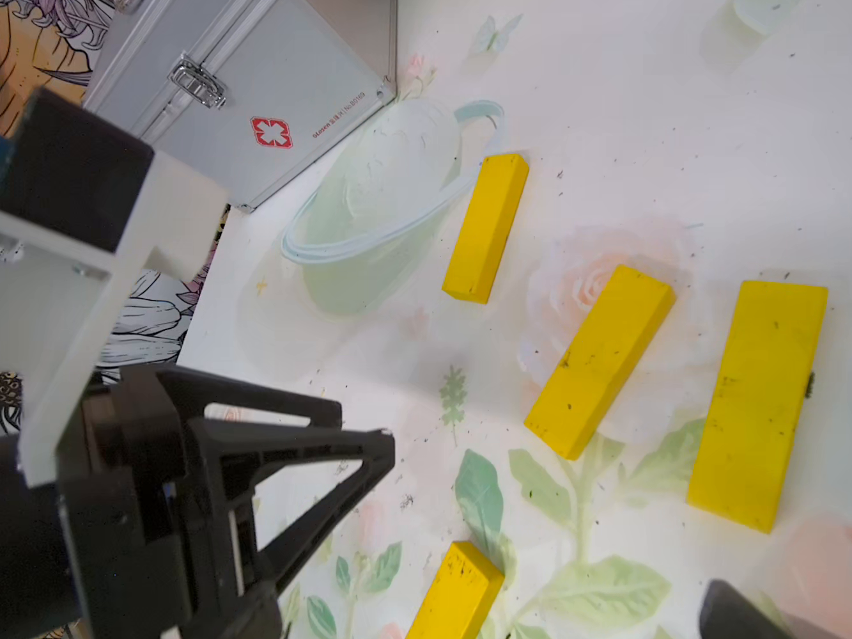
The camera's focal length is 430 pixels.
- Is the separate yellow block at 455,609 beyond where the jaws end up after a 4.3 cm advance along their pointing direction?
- Yes.
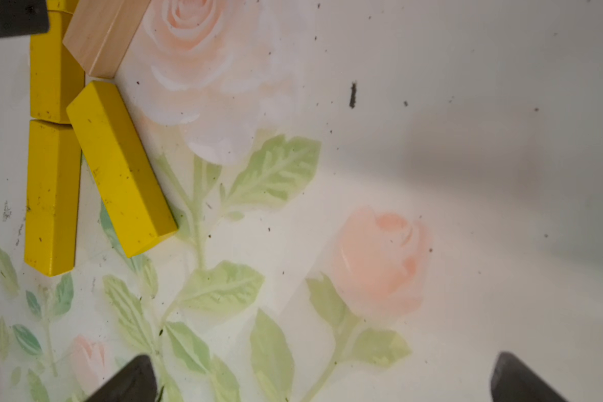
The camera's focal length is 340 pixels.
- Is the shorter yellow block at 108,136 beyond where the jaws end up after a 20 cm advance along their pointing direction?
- No.
